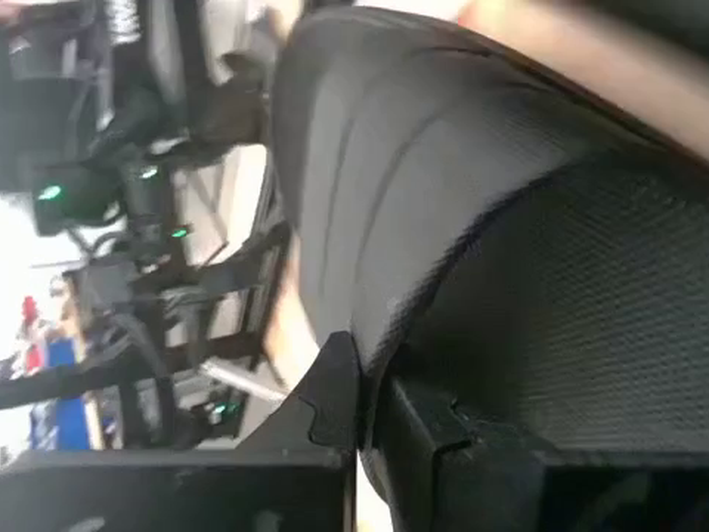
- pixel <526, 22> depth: 10.7in
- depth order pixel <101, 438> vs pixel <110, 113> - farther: pixel <101, 438>
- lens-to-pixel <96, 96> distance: 16.3in
